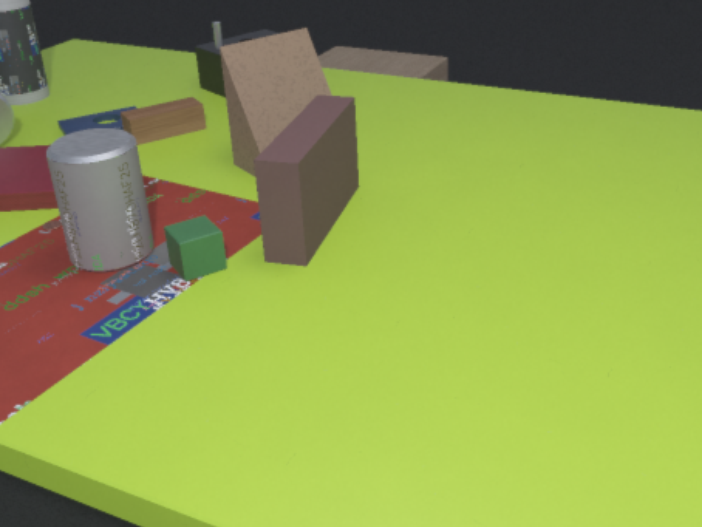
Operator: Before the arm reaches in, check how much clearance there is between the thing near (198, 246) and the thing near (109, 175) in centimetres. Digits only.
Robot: 2.4
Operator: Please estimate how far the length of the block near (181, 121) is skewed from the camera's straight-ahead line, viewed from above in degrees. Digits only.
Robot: 60
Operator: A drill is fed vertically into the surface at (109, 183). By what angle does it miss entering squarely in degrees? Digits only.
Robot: 90
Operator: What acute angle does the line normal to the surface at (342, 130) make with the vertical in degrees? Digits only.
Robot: 90
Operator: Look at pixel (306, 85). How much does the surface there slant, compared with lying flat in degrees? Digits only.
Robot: 58
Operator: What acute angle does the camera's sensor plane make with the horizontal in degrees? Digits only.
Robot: 60
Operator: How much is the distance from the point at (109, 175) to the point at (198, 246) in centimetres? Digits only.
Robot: 9.4
